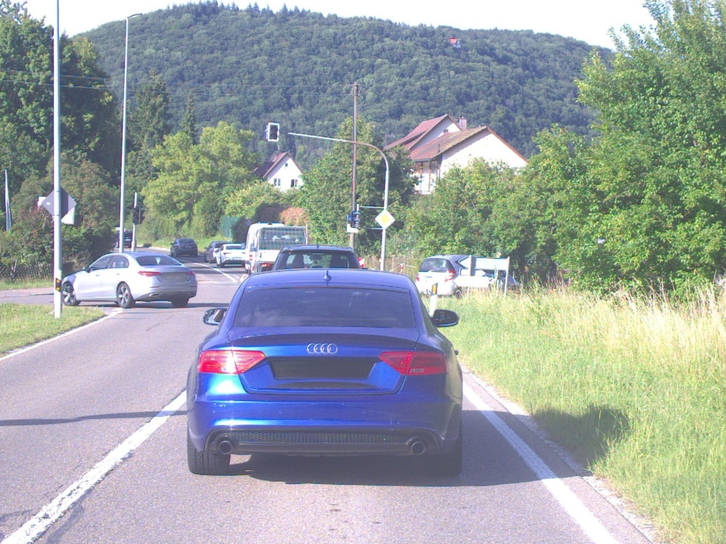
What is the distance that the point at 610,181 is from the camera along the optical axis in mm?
31022

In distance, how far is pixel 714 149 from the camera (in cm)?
2969

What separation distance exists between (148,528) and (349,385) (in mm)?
1572

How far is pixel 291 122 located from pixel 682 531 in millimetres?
56723

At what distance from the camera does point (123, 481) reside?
410 inches

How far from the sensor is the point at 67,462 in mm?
11374

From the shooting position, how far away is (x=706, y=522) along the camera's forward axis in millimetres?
8440

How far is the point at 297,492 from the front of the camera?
10.1 m

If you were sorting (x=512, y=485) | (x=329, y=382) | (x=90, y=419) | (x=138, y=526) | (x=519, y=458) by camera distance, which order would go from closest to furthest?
(x=138, y=526) → (x=329, y=382) → (x=512, y=485) → (x=519, y=458) → (x=90, y=419)

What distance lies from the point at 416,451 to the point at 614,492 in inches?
52.9

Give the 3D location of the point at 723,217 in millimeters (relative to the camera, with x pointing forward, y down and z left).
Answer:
(29201, -983, -6555)

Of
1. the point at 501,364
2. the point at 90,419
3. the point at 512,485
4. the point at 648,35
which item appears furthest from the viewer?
the point at 648,35

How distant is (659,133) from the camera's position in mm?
29923

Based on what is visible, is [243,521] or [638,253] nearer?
[243,521]

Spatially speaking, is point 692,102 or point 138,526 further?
point 692,102

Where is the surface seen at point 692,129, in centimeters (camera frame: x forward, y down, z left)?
(2998, -265, -614)

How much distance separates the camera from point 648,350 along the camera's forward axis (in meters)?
21.2

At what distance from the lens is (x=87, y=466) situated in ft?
37.1

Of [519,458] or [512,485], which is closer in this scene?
[512,485]

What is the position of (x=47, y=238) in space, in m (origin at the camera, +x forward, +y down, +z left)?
(62.21, -1.28, 12.14)

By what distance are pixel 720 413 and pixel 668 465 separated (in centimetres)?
356

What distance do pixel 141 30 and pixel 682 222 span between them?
35485 millimetres

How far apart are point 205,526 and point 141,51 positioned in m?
53.3
